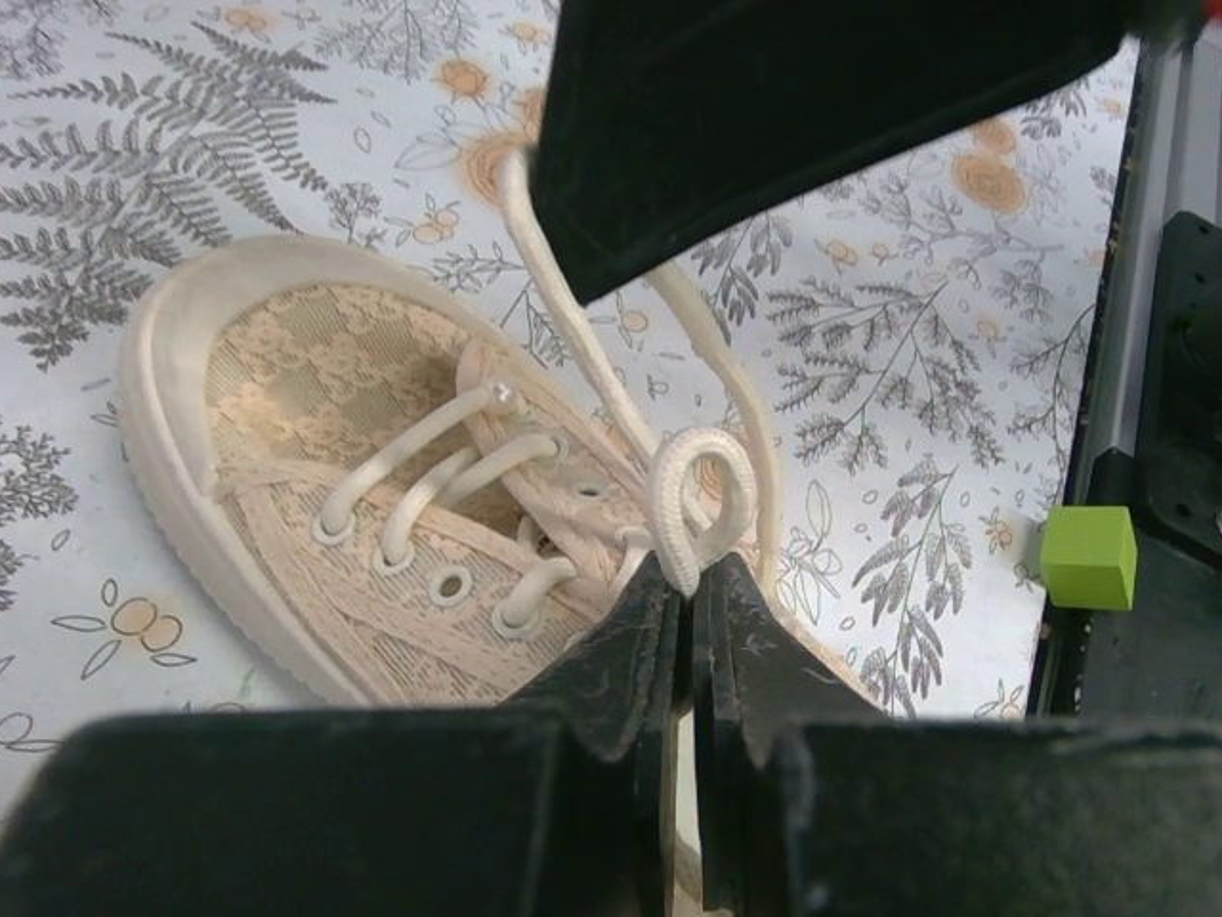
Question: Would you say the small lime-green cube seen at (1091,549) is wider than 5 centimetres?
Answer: no

